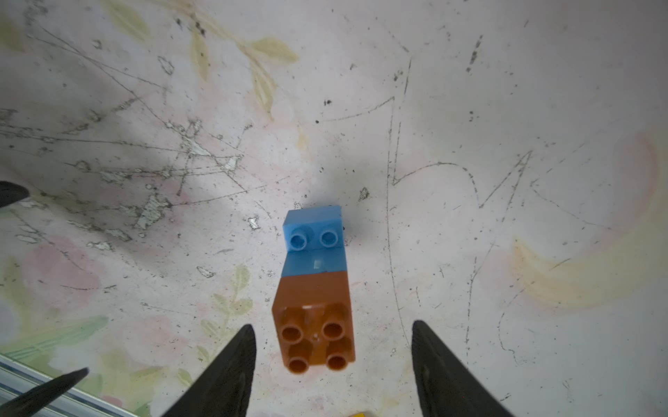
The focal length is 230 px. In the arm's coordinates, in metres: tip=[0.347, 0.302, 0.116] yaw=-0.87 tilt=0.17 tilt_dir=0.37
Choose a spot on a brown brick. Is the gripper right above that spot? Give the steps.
Brown brick: pixel (312, 296)
Going straight down, the gripper lands at: (332, 337)
Offset right in the image ≈ -0.008 m
Offset up in the image ≈ 0.014 m
Image right, in the arm's axes = (cos(yaw), sin(yaw)) = (cos(-0.87), sin(-0.87)) = (0.645, -0.764)
Image up, in the arm's axes = (-sin(yaw), cos(yaw)) = (0.764, 0.645)
Move = offset right × image right + offset up × image up = -0.008 × (0.645, -0.764) + 0.014 × (0.764, 0.645) = (0.006, 0.015) m
Target = tip + move = (0.347, 0.302) + (0.006, 0.015) = (0.353, 0.317) m
Distance to move = √(0.006² + 0.015²) = 0.016 m
Lined up (within 0.02 m)? 0.016 < 0.02, so yes
